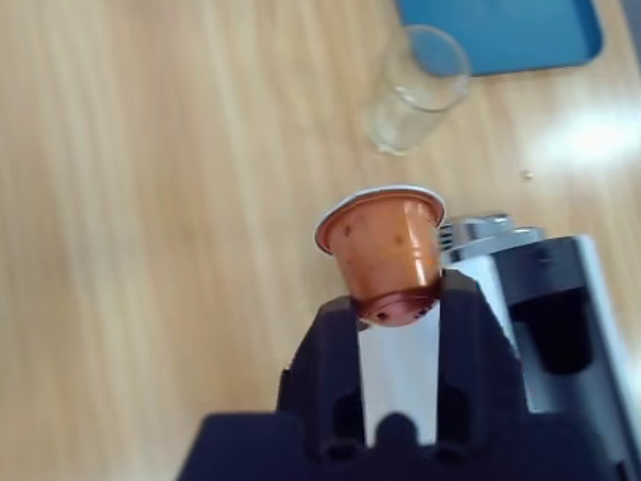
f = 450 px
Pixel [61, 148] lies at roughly 15.2 in from the camera.
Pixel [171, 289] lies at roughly 14.6 in from the camera.
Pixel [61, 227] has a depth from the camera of 14.6 in.
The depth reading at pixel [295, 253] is 15.4 in.
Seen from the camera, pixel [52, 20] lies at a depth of 16.2 in.
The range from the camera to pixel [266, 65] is 17.0 in.
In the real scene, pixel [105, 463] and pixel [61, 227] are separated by 7.0 in, point to point.
